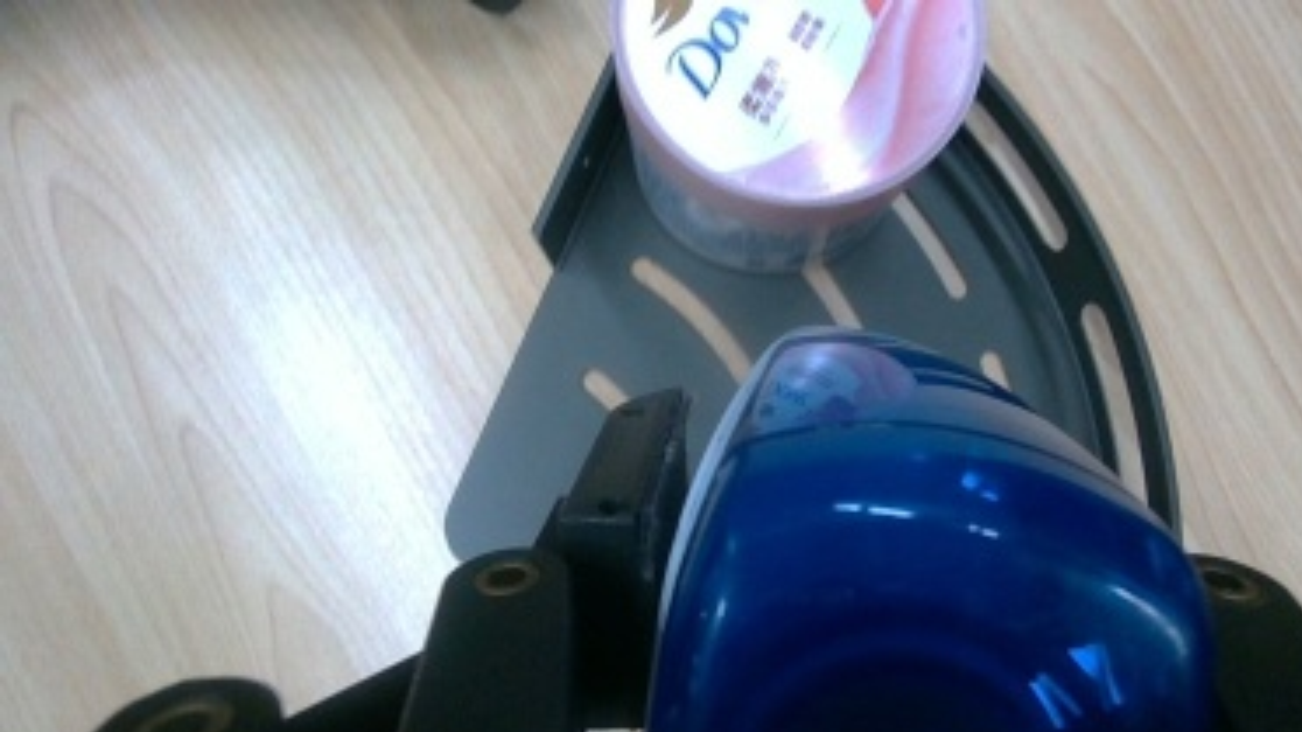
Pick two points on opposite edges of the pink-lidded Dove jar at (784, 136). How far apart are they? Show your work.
Physical span ≈ 8.2 cm
Edges: (631, 136), (950, 136)
Span in pixels = 950 − 631 = 319 px
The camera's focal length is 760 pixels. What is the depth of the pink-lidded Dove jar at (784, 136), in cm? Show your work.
Distance = focal length × physical span ÷ span in pixels = 760 × 8.2 ÷ 319 = 19.5 cm
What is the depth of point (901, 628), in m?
0.06
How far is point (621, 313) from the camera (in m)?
0.25
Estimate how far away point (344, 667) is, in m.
0.24
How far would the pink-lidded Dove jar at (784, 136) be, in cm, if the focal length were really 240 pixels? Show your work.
Distance = focal length × physical span ÷ span in pixels = 240 × 8.2 ÷ 319 = 6.2 cm
